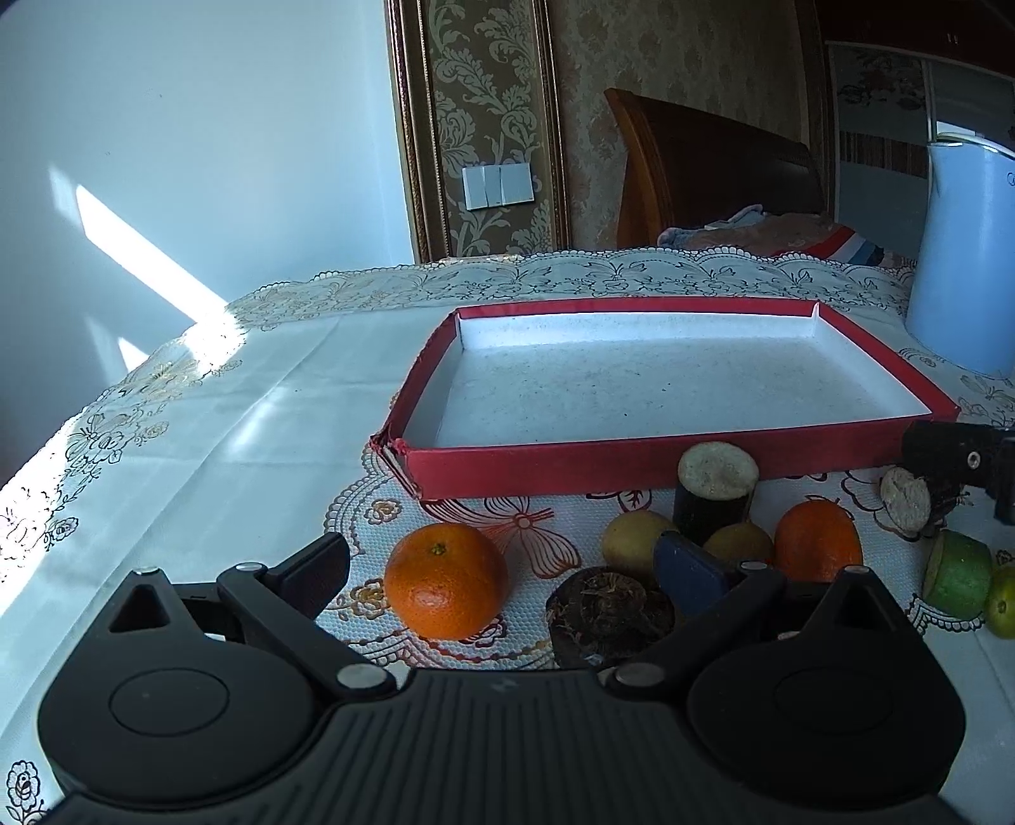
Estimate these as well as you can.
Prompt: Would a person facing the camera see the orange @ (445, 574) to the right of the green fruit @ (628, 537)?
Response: yes

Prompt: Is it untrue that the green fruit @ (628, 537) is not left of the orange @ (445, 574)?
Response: no

